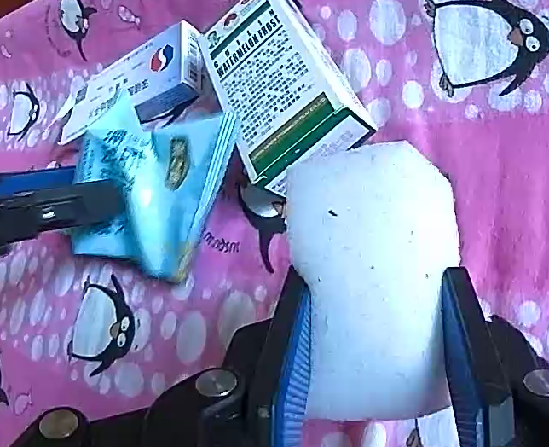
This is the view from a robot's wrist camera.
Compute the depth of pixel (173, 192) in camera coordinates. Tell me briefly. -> From where the picture was taken, pixel (173, 192) is about 23.8 cm away.
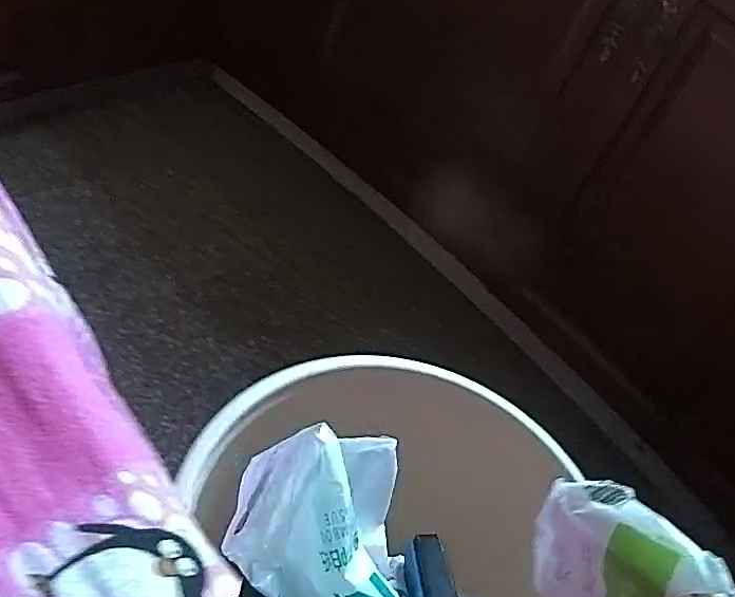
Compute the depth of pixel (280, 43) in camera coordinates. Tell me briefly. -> From where the picture was taken, pixel (280, 43) is about 126.4 cm away.
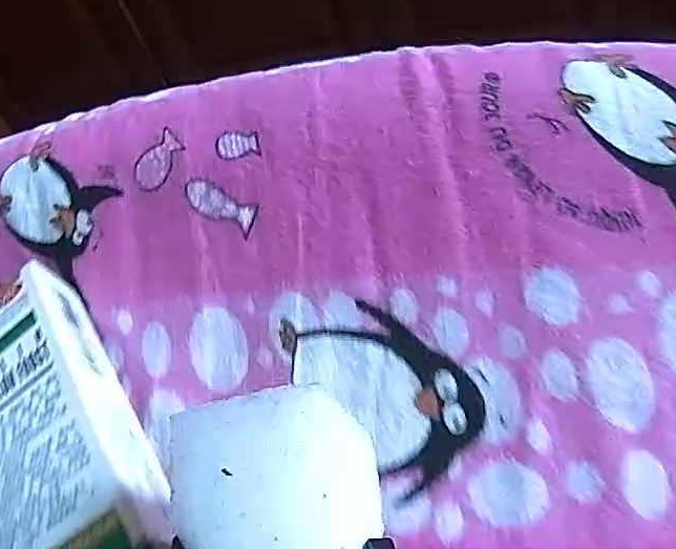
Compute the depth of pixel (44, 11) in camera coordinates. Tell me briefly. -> From where the picture was taken, pixel (44, 11) is about 103.3 cm away.
